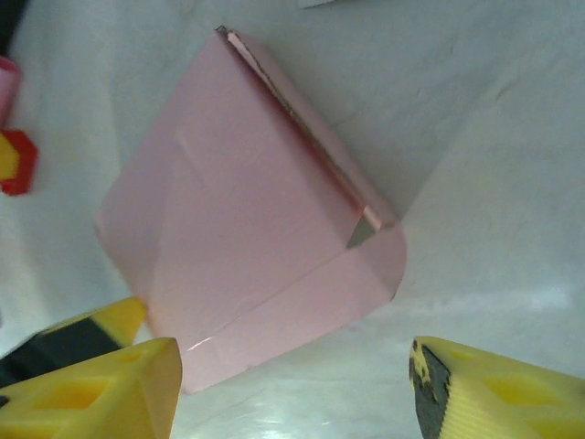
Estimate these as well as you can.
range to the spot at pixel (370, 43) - 17.9 cm
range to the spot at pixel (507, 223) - 17.4 cm
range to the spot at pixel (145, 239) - 25.0 cm
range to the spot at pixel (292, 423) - 29.2 cm
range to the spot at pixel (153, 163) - 23.0 cm
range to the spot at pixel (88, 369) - 7.4 cm
